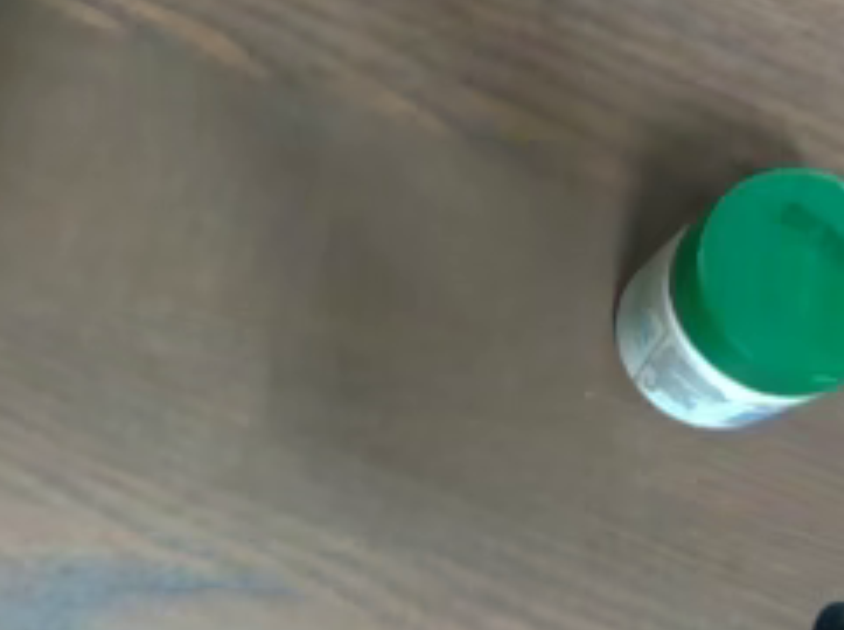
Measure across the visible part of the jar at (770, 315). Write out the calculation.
Real size ≈ 6.3 cm
Edge pixels: (715, 204), (812, 398)
Size in pixels = √((812 - 715)² + (398 - 204)²) = 217 px
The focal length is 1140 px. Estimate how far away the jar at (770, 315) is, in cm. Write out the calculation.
Distance = focal length · real size / size in pixels = 1140 · 6.3 / 217 = 33.1 cm
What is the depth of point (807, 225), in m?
0.337
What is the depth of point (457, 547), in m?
0.391
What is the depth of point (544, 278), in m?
0.419
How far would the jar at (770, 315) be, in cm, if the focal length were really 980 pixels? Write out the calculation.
Distance = focal length · real size / size in pixels = 980 · 6.3 / 217 = 28.5 cm
